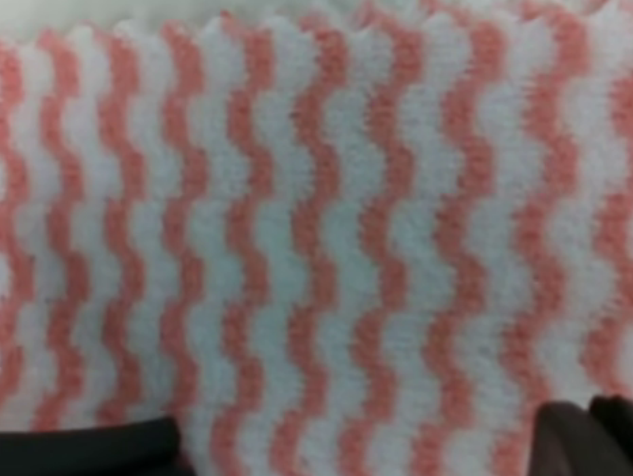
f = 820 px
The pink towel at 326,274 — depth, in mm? approximately 170 mm
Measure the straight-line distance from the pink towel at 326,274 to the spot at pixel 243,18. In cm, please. approximately 5.8 cm
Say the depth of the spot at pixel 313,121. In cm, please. approximately 17.3 cm
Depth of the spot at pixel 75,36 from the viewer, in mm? approximately 186 mm
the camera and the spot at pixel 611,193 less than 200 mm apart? yes
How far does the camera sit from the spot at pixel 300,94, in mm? approximately 173 mm
